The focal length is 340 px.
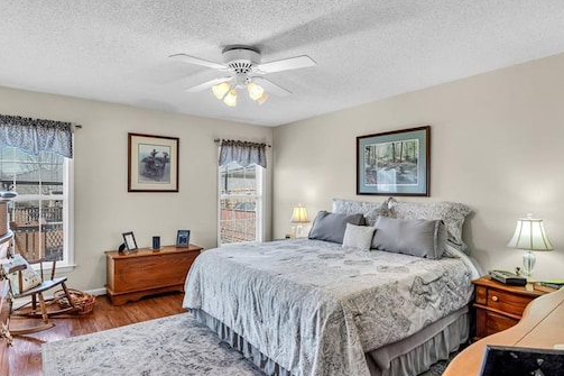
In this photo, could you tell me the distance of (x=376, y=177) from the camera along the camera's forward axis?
13.8ft

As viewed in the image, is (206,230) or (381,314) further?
(206,230)

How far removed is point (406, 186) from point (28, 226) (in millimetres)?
4396

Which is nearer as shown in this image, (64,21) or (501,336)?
(501,336)

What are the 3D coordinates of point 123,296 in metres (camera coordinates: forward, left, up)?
(3.89, 1.90, -1.31)

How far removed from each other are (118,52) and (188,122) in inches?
87.6

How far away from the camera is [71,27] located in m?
2.33

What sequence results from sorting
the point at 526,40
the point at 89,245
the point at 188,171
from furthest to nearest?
the point at 188,171, the point at 89,245, the point at 526,40

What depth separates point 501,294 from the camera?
2654mm

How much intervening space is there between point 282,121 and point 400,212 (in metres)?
2.59

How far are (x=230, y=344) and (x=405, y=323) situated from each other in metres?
1.45

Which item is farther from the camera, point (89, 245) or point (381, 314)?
point (89, 245)

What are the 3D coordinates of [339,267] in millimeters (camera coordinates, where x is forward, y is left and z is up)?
(2627, -446, -630)

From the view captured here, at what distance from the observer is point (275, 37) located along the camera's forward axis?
2501mm

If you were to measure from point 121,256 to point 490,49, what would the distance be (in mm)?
4201

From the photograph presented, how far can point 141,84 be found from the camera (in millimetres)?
3563

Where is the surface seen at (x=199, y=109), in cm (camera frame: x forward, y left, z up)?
(463, 114, 106)

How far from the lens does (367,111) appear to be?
14.4 feet

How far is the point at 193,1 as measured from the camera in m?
2.04

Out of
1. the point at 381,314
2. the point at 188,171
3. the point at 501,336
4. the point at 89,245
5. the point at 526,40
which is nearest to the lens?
the point at 501,336

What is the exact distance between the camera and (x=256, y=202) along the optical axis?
5.77 metres

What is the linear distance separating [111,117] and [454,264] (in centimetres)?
422

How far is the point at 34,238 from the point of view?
12.5ft
